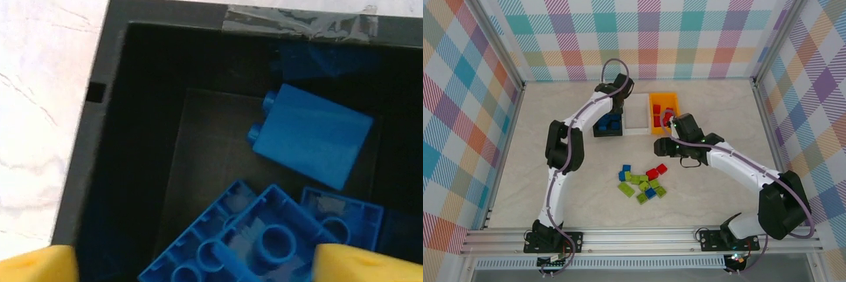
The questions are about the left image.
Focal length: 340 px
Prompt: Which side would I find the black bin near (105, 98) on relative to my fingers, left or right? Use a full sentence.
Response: The black bin near (105, 98) is positioned to the gripper's left.

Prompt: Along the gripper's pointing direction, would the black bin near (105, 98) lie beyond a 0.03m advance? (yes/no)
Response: yes

